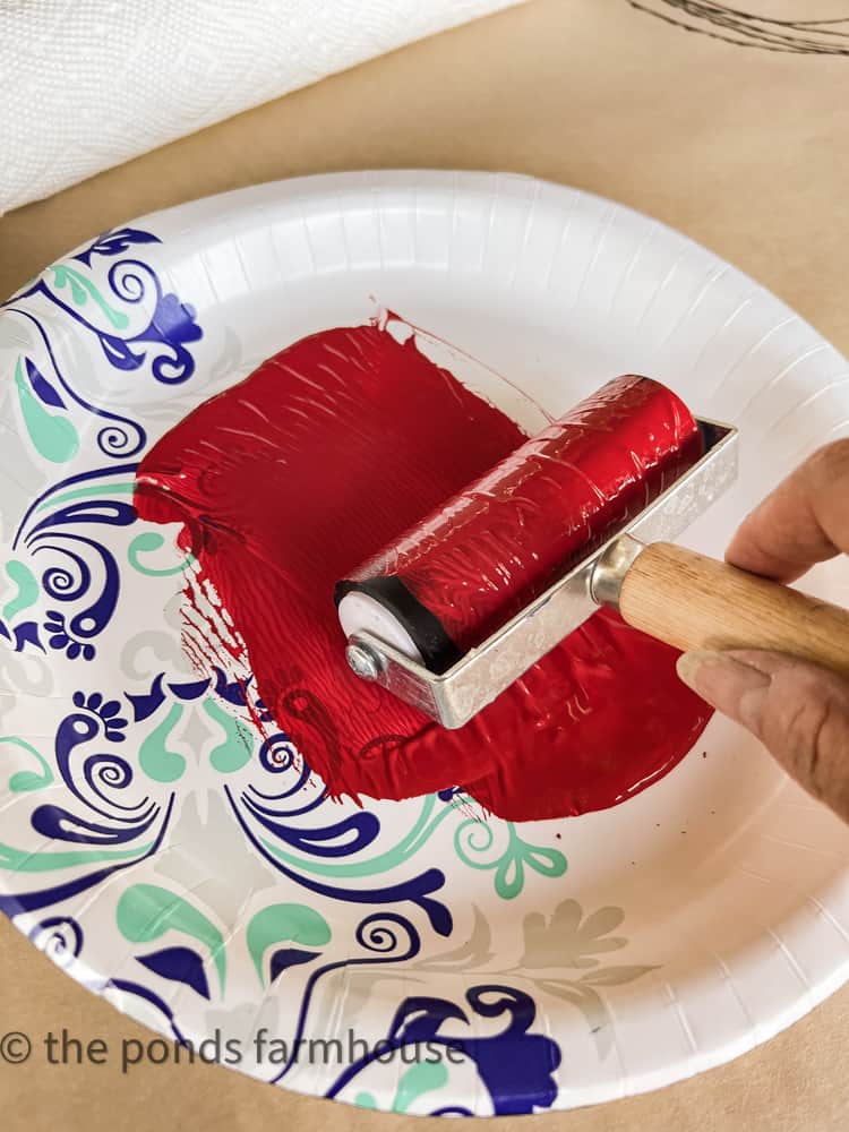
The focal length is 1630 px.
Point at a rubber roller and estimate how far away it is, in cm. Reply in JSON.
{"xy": [523, 524], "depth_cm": 37.4}
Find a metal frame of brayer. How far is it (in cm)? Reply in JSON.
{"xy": [554, 601], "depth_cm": 36.9}
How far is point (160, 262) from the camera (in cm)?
45.4
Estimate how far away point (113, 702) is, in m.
0.386
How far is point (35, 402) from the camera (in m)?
0.426
